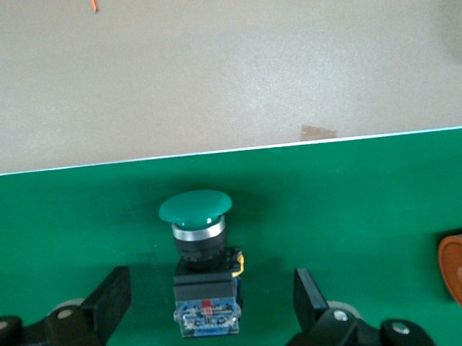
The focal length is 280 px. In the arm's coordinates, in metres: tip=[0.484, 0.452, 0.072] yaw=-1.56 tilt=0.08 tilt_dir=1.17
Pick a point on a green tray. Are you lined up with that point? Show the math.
Green tray: pixel (358, 212)
Going straight down, the gripper lands at: (214, 275)
Offset right in the image ≈ 0.084 m
Offset up in the image ≈ 0.036 m
Image right, in the arm's axes = (cos(yaw), sin(yaw)) = (cos(-1.56), sin(-1.56)) = (0.011, -1.000)
Image up, in the arm's axes = (-sin(yaw), cos(yaw)) = (1.000, 0.011)
Move = offset right × image right + offset up × image up = 0.084 × (0.011, -1.000) + 0.036 × (1.000, 0.011) = (0.037, -0.084) m
New position = tip + move = (0.484, 0.452) + (0.037, -0.084) = (0.521, 0.368) m
Distance to move = √(0.037² + (-0.084)²) = 0.092 m
Lined up (within 0.02 m)? 0.092 ≥ 0.02, so no
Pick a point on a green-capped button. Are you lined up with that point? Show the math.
Green-capped button: pixel (195, 210)
Going straight down, the gripper lands at: (214, 275)
Offset right in the image ≈ -0.008 m
Offset up in the image ≈ 0.041 m
Image right, in the arm's axes = (cos(yaw), sin(yaw)) = (cos(-1.56), sin(-1.56)) = (0.011, -1.000)
Image up, in the arm's axes = (-sin(yaw), cos(yaw)) = (1.000, 0.011)
Move = offset right × image right + offset up × image up = -0.008 × (0.011, -1.000) + 0.041 × (1.000, 0.011) = (0.041, 0.008) m
New position = tip + move = (0.484, 0.452) + (0.041, 0.008) = (0.525, 0.460) m
Distance to move = √(0.041² + 0.008²) = 0.042 m
Lined up (within 0.02 m)? 0.042 ≥ 0.02, so no
